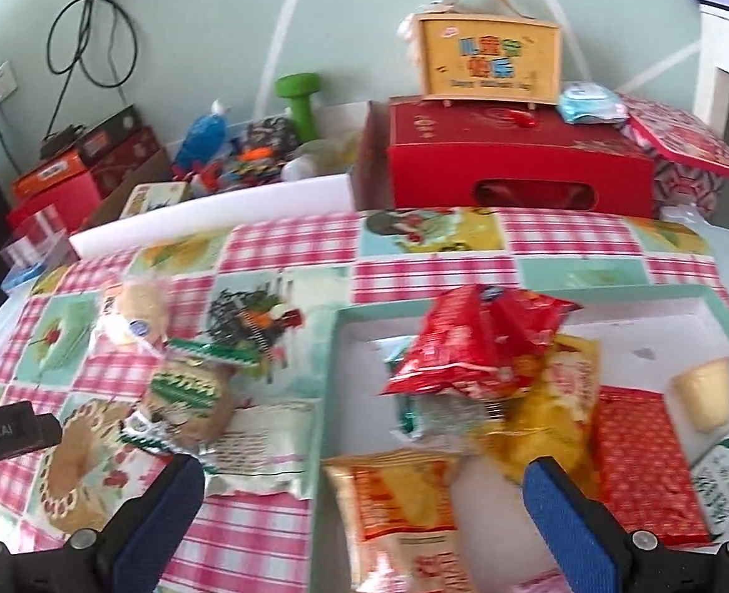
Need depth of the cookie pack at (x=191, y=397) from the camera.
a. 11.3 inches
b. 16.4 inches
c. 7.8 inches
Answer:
c
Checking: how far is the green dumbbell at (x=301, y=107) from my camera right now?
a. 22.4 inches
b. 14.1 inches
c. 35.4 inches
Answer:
a
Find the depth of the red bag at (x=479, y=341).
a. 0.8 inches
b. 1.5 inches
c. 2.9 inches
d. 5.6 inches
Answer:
d
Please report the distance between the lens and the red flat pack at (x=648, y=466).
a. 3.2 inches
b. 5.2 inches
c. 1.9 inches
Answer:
b
